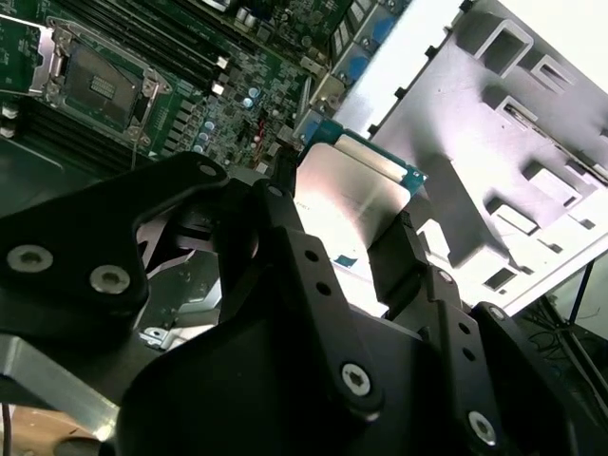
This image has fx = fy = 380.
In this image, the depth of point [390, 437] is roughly 6.5 centimetres.
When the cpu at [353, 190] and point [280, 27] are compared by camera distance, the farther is point [280, 27].
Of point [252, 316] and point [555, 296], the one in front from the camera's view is point [252, 316].
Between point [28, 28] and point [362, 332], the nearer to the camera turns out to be point [362, 332].
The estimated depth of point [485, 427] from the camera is 7.0 centimetres.
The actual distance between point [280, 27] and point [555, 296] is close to 150.3 centimetres.
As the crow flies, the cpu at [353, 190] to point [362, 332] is 7.2 centimetres.
